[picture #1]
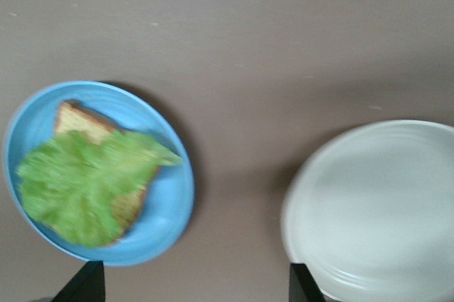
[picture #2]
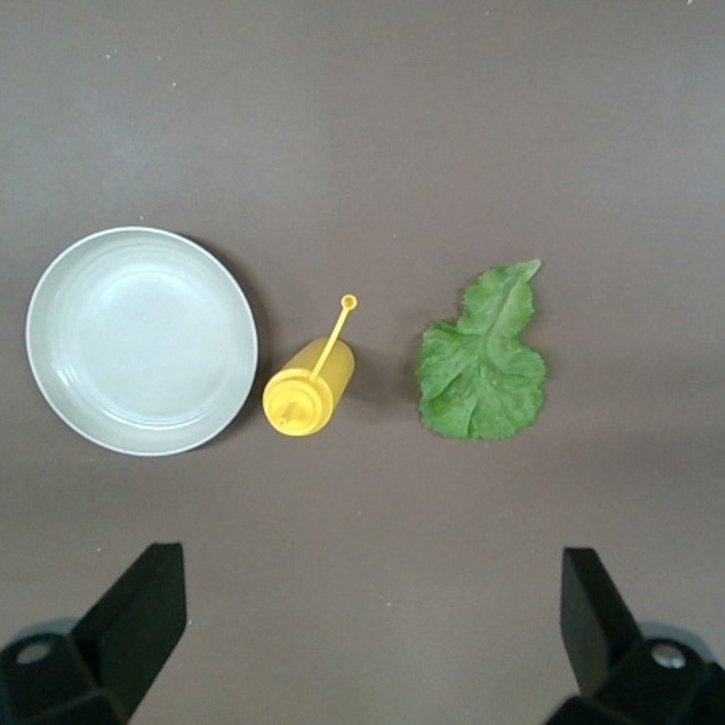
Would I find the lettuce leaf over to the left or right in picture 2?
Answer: right
